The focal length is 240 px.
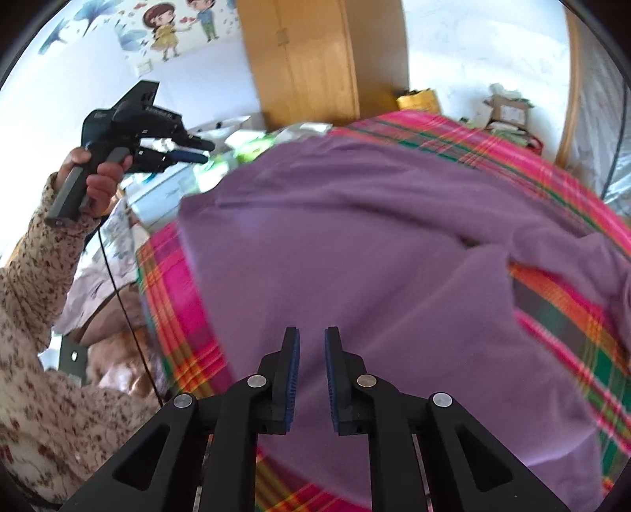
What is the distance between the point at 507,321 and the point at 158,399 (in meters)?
0.64

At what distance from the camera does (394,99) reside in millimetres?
1072

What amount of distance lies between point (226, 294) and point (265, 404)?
0.491 feet

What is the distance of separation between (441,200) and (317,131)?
73.3 centimetres

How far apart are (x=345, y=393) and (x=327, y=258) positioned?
148mm

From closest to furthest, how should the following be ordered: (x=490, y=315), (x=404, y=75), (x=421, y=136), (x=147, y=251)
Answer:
(x=490, y=315), (x=147, y=251), (x=421, y=136), (x=404, y=75)

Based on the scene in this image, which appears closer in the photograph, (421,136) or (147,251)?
(147,251)

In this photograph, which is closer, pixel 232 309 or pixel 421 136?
pixel 232 309

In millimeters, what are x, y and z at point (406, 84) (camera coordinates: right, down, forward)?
(544, -1120, 1059)

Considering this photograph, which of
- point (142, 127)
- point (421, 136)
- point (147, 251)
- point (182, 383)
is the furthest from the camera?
point (421, 136)

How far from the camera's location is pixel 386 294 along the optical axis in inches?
7.09

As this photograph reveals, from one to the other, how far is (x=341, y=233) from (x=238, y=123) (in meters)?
1.38

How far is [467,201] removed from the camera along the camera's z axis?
0.747 feet

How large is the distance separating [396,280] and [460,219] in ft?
0.35

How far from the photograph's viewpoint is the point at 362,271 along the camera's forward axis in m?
0.20

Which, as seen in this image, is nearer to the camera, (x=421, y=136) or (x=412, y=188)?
(x=412, y=188)

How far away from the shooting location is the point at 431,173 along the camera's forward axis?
10.91 inches

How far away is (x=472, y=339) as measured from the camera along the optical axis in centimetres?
14.1

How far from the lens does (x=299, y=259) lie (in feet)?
0.71

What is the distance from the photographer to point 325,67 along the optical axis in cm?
85.0

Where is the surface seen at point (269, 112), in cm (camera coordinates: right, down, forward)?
(-30.9, -107.2, 136.5)

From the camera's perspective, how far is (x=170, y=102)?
0.99 meters

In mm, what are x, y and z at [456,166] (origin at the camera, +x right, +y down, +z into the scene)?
(205, -152, 286)
